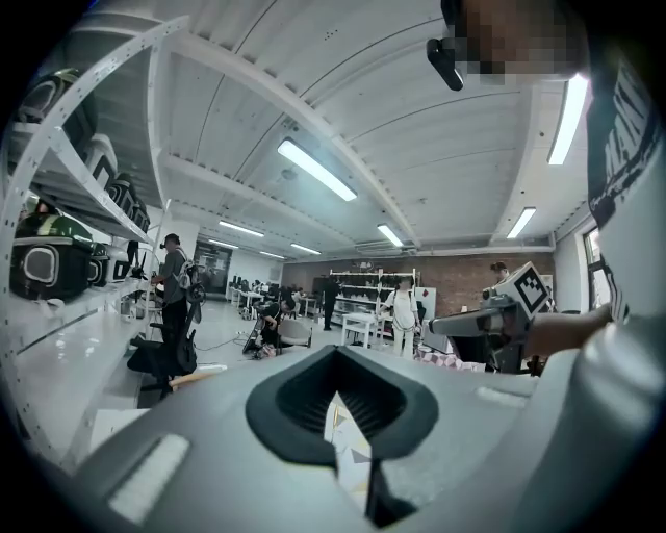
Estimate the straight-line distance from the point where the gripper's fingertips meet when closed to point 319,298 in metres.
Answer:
4.61

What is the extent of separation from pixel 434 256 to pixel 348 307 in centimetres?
298.2

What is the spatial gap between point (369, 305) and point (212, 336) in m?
3.90

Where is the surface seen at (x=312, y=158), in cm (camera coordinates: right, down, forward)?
(-22.7, -113.1, 143.4)

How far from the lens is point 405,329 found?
2418 mm

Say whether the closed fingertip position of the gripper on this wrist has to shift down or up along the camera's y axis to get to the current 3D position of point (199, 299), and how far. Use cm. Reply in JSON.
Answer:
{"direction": "down", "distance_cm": 21.0}

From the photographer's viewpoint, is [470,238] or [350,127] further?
[470,238]

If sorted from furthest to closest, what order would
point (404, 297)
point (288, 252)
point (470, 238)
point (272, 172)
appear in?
1. point (288, 252)
2. point (470, 238)
3. point (404, 297)
4. point (272, 172)

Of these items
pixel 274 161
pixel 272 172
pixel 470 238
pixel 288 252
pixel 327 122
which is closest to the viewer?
pixel 327 122

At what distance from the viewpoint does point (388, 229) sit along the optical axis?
2.93m

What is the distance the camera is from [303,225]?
13.433 feet

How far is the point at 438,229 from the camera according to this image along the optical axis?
335.2cm

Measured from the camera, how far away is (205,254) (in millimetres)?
4120

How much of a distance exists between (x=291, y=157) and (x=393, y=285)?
12.415ft

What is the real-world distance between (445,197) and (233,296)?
6133mm

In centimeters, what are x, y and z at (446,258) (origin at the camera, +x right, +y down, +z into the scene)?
(311.6, -24.8, 382.5)

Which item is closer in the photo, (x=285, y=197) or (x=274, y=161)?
(x=274, y=161)

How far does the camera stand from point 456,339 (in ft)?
0.69

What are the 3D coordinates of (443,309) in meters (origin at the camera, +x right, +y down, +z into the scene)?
(2.888, 1.115, 3.605)

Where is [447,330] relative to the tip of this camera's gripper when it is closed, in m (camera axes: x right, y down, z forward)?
(0.159, 0.039, 0.083)

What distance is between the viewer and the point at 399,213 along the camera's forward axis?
2.75 m

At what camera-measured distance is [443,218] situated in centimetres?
281.2

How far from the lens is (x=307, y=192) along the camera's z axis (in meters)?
2.66

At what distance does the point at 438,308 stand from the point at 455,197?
9.432 ft

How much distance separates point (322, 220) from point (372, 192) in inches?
72.78

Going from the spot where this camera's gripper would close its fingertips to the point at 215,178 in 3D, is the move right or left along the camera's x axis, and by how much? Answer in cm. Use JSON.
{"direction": "left", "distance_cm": 202.3}
